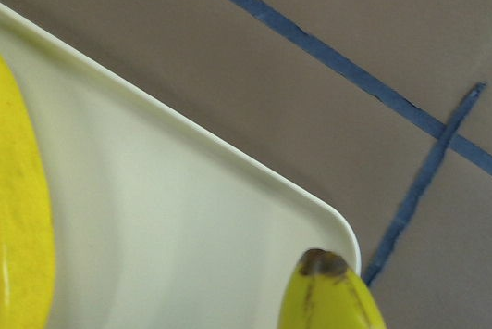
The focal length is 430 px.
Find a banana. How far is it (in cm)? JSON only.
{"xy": [330, 321], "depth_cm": 12.9}
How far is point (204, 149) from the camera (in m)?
0.23
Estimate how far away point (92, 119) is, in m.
0.22
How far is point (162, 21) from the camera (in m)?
0.23
